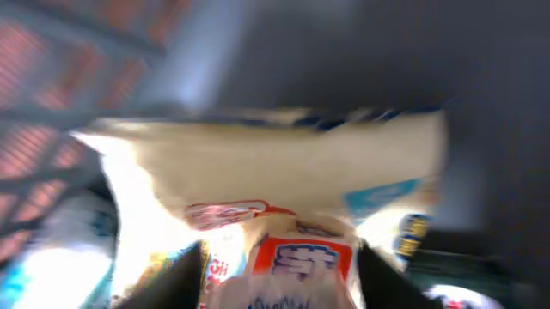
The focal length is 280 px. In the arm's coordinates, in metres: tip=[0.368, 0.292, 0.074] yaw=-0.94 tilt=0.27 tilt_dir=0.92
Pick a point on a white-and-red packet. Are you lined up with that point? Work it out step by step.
White-and-red packet: pixel (275, 172)
Where the gripper would land: (282, 204)
Error right in the picture ~ -0.002 m
Error up in the picture ~ 0.025 m
Picture right, in the arm's axes = (cos(yaw), sin(yaw)) = (cos(-0.94), sin(-0.94)) = (0.590, -0.808)
Picture up, in the arm's axes = (-sin(yaw), cos(yaw)) = (0.808, 0.590)
Move = error right * picture right + error up * picture up = -0.002 * (0.590, -0.808) + 0.025 * (0.808, 0.590) = (0.019, 0.016) m
Target = tip + move = (0.368, 0.292) + (0.019, 0.016) = (0.387, 0.308) m
Length of the move = sqrt(0.019**2 + 0.016**2) = 0.025 m
Lined up (within 0.02 m)? 0.025 >= 0.02, so no
